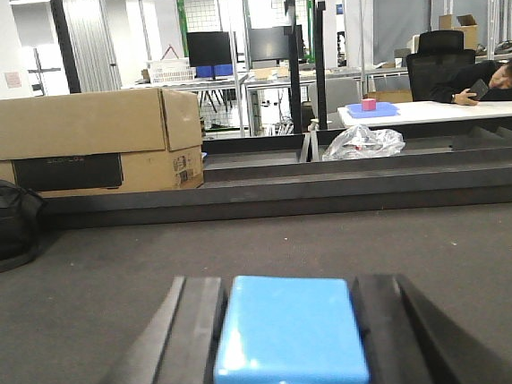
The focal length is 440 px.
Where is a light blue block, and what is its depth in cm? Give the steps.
Location: (289, 332)
Endpoints: (218, 346), (362, 346)
Apparent size = 362 - 218 = 144 px
True size ≈ 2.7 cm
Depth = focal length × true size / apparent size = 440 × 2.7 / 144 = 8.2 cm
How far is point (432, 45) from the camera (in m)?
2.709
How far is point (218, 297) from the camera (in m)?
0.097
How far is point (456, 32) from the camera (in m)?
2.616
